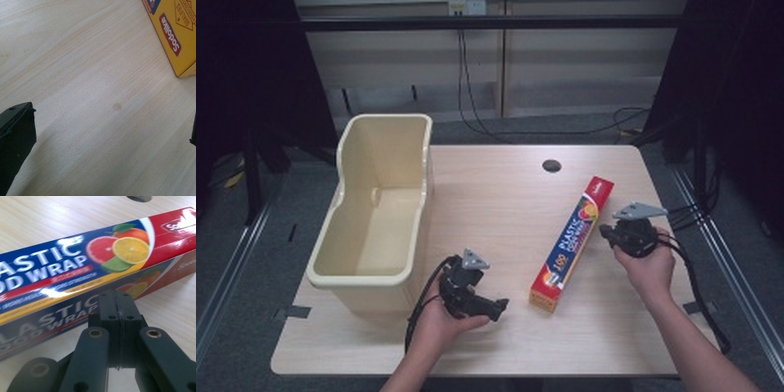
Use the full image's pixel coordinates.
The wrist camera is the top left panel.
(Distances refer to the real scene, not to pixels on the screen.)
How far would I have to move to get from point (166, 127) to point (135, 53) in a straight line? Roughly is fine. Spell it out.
Sixty-nine millimetres.

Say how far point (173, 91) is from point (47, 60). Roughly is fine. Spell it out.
One hundred eight millimetres.

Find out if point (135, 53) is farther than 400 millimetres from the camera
Nope.

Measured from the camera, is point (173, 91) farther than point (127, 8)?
Nope.

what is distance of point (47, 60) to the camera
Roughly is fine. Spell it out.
One hundred forty-four millimetres.

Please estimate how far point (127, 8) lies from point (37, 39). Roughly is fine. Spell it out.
Ninety-five millimetres.

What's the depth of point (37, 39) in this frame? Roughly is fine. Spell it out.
One hundred fifty millimetres.

